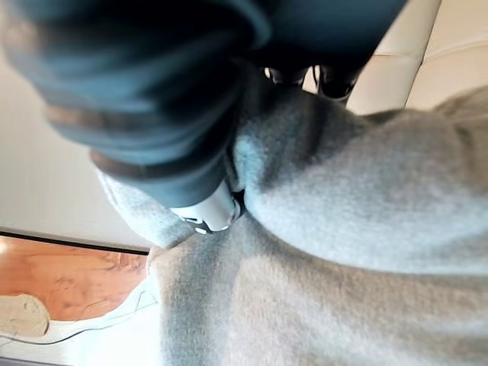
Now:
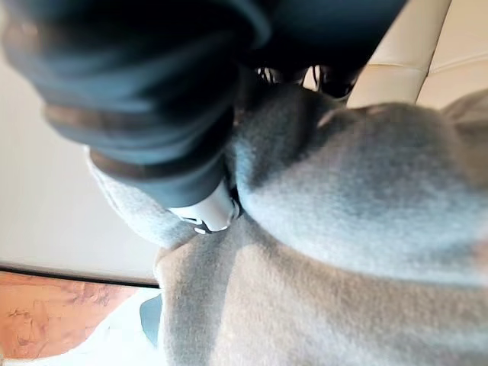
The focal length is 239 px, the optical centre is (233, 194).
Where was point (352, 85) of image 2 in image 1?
on the gripper
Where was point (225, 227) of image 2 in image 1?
moved
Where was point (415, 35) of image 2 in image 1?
[410, 28]
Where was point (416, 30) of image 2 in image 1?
[411, 23]
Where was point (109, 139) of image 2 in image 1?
on the gripper
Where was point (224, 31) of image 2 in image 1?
on the gripper
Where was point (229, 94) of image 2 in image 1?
on the gripper
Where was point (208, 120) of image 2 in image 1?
on the gripper
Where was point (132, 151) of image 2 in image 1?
on the gripper
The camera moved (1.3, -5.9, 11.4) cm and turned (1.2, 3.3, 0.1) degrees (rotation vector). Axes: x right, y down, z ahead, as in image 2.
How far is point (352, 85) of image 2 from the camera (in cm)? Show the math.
Same point in image 1: it moves with the camera, so can't triangulate
Depth ≈ 9.9 cm
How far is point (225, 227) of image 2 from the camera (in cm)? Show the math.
Same point in image 1: it moved, so can't triangulate
Depth ≈ 11.0 cm
